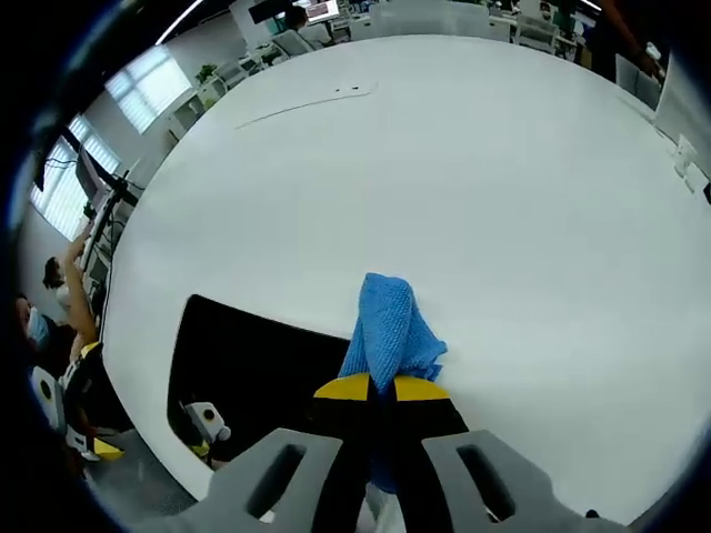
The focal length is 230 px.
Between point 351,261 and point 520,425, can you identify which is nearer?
point 520,425

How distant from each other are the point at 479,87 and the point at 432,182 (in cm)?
24.6

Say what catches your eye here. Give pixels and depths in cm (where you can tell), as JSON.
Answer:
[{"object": "mirror", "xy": [244, 372]}, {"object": "cleaning cloth", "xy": [391, 331], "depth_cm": 10.4}]

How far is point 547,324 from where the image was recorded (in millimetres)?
117

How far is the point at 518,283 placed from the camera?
13.3cm

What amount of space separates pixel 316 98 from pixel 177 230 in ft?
1.01

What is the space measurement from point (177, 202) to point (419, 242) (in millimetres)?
399

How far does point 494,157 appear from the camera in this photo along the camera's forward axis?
0.18 m

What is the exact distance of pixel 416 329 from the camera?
0.368 ft

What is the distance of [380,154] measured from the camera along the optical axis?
0.685ft

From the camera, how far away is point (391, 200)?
0.18 meters

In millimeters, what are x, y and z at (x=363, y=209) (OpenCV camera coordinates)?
(-3, -49, 184)

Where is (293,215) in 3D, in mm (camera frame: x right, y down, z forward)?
(-66, -48, 198)

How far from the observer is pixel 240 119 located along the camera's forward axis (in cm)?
37.1

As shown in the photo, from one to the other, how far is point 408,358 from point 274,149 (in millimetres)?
292

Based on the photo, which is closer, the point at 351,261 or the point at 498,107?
the point at 351,261

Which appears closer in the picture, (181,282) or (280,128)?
(181,282)

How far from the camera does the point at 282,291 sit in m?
0.17
